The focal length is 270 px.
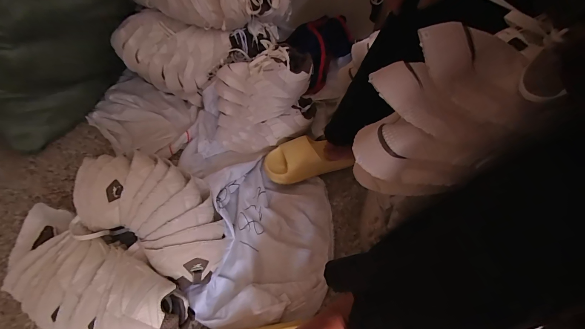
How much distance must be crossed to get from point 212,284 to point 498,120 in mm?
540

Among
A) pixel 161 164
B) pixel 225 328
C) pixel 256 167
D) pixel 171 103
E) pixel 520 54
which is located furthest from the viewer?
pixel 171 103

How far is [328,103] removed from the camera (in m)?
0.787

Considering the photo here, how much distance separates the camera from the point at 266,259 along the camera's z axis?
0.568 meters

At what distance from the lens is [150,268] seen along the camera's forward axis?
0.490 metres

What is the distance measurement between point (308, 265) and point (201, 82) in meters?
0.567

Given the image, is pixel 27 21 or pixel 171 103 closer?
pixel 27 21

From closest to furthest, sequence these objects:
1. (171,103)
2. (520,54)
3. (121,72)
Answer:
(520,54), (171,103), (121,72)

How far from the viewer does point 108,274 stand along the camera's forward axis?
18.01 inches

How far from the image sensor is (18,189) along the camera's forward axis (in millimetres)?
710

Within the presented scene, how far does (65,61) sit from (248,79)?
515 millimetres

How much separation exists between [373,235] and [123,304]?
427 millimetres

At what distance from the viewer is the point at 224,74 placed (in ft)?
2.047

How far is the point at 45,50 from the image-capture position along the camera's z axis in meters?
0.647

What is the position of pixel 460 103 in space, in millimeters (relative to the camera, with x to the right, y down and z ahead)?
(154, -55, 245)

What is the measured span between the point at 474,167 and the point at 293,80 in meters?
0.408

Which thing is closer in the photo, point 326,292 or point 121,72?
point 326,292

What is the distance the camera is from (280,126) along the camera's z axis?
0.682 metres

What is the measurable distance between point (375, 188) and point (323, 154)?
13.09 inches

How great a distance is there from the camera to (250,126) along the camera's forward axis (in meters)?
0.689

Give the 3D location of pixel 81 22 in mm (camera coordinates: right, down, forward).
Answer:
(-515, -347, 657)

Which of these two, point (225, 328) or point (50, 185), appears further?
point (50, 185)

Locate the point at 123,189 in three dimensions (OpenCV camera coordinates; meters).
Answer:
(-0.326, 0.048, 0.518)
